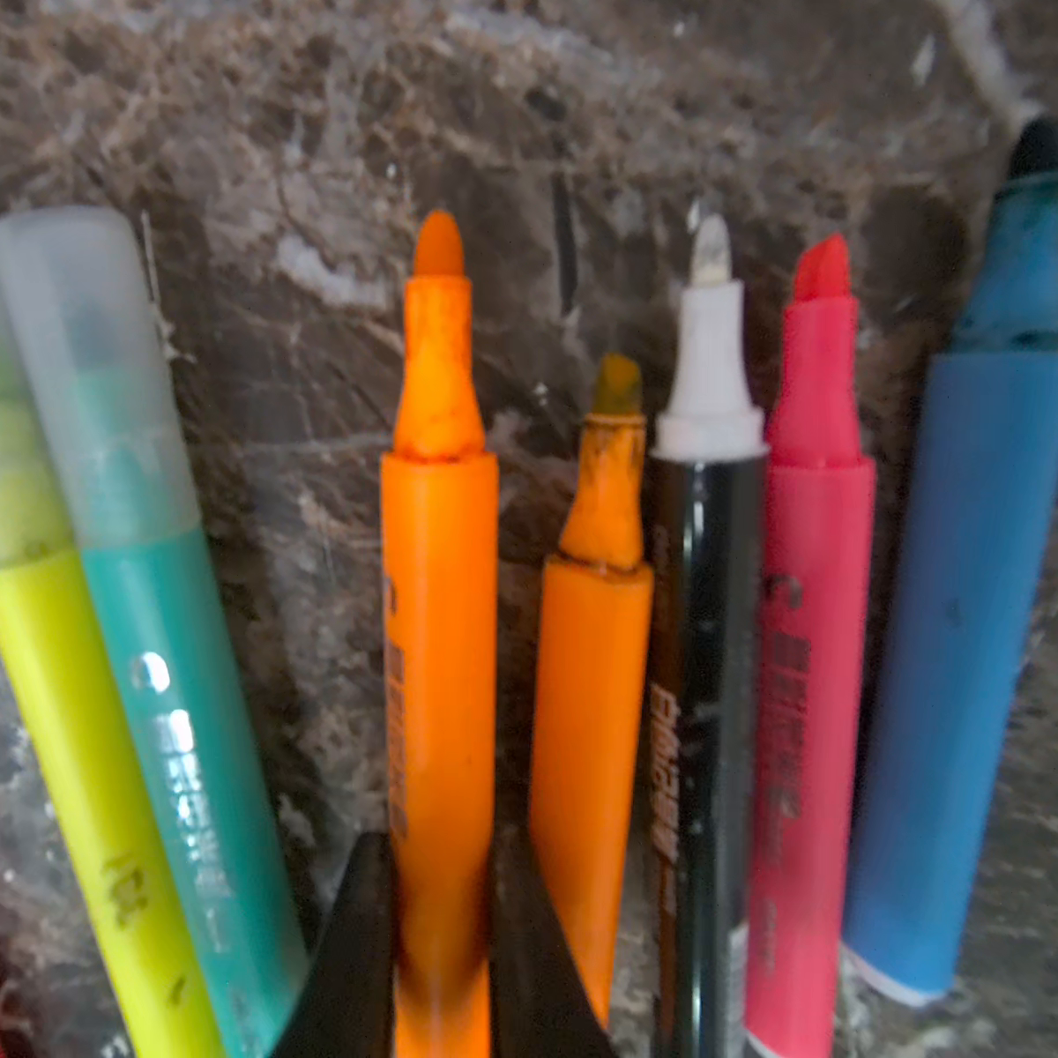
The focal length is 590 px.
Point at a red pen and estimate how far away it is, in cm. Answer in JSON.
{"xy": [817, 531], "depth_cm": 7.7}
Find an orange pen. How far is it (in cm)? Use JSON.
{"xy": [435, 468], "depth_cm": 6.8}
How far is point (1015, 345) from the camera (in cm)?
7.5
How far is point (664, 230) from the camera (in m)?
0.080
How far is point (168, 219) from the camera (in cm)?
7.7
